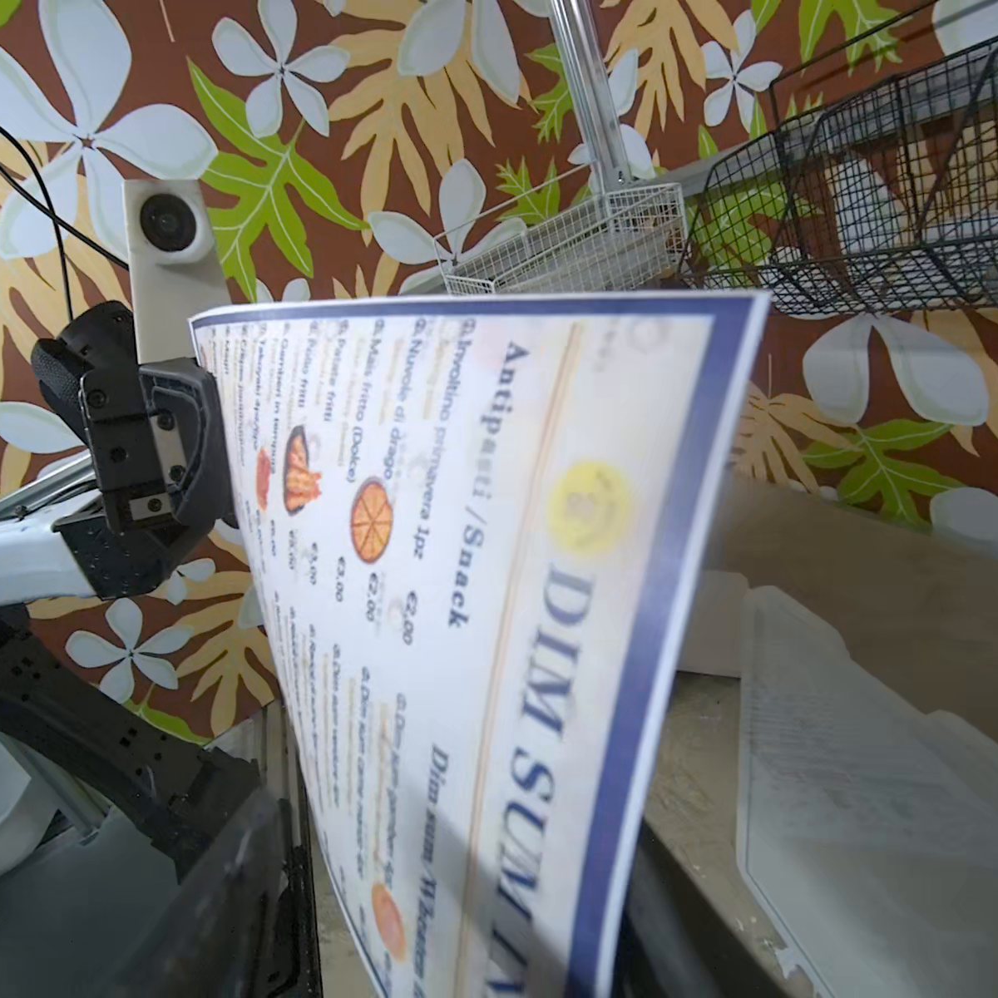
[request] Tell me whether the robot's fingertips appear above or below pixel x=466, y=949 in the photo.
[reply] Above
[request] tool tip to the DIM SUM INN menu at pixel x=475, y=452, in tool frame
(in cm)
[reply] Right: 0.5cm / up: 6.0cm / forward: 0.7cm
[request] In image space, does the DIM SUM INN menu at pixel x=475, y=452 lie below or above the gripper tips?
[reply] Above
